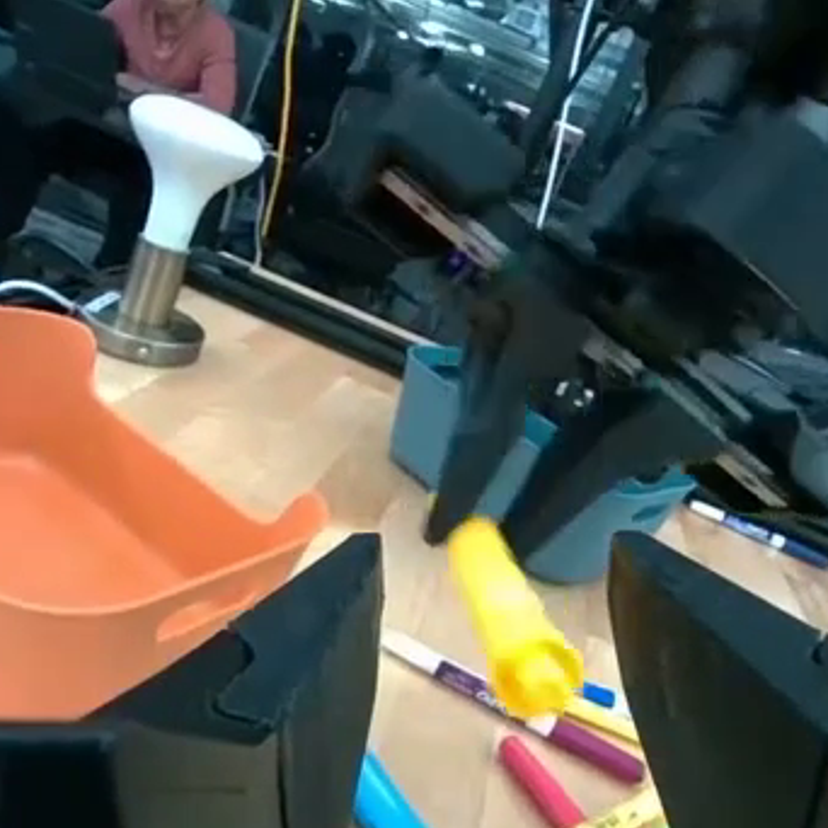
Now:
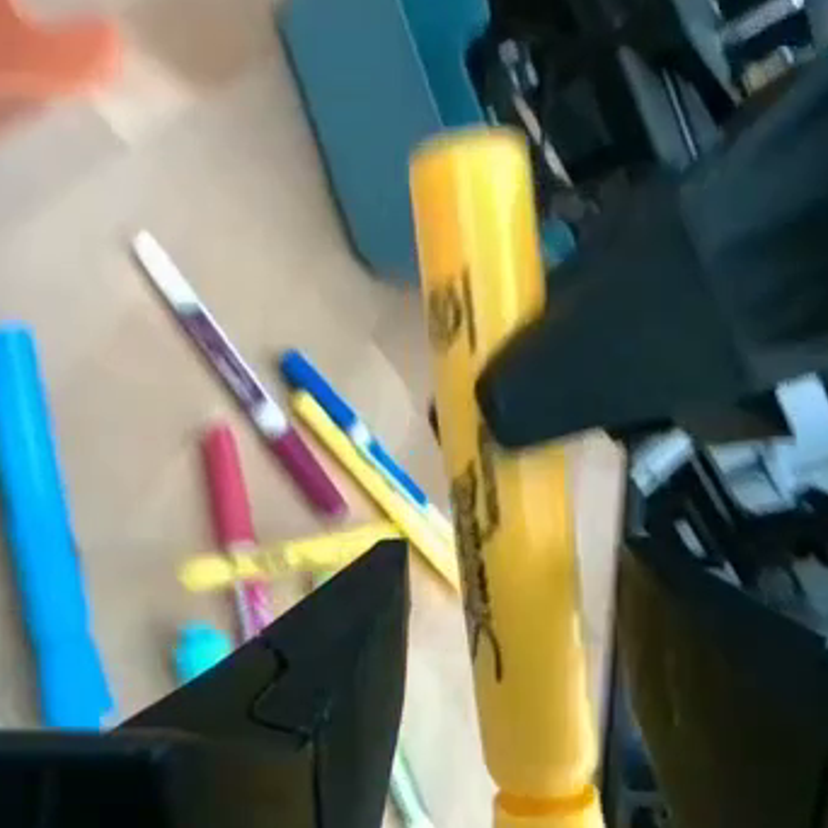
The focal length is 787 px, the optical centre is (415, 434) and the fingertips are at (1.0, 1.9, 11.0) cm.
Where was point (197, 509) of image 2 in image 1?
[527, 812]
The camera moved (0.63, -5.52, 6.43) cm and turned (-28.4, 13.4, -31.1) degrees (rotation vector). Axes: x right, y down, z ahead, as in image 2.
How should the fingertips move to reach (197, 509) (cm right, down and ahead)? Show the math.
Same point in image 1: (527, 812)
Lens distortion: small
With the camera's turn undone = (527, 812) rotated by (28.4, -13.4, 31.1) degrees = (251, 369)
Disparity in y = 369 − 509 = -140 px
Pixels from centre = 369 − 434 = -65 px
Depth = (focal length × move down − pixels from centre × move ahead) / disparity = (787 × (-5.52) − (-65) × 6.43) / (-140) = (-4344.24 − (-417.95)) / (-140) = -3926.29 / (-140) = 28.0 cm
Right of the camera = (x − centre x) × depth / focal length = (197 − 415) × 28.0 / 787 = -7.8 cm
Down from the camera = (y − centre y) × depth / focal length = (509 − 434) × 28.0 / 787 = 2.7 cm
From the fingertips = (right, down, depth) − fingertips = (-7.8, 2.7, 28.0) − (1.0, 1.9, 11.0) = (-8.8, 0.8, 17.0) cm
If I closed now, would that point be between the fingertips? no
